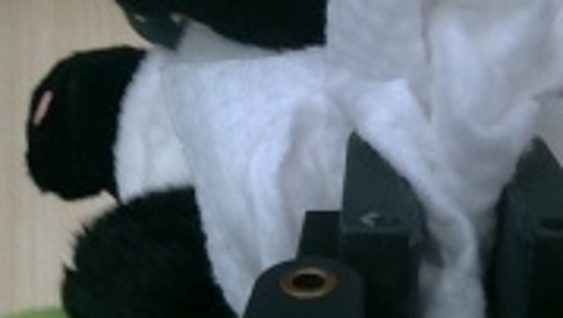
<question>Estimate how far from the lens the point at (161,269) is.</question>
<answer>126mm</answer>
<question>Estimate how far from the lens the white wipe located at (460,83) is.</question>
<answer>84mm</answer>
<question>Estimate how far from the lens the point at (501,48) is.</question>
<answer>82mm</answer>
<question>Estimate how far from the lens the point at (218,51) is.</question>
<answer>146mm</answer>
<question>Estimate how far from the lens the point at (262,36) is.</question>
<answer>142mm</answer>
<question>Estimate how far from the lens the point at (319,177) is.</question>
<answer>99mm</answer>
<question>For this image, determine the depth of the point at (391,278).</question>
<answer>76mm</answer>
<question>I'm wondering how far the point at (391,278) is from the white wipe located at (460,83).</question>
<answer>26mm</answer>
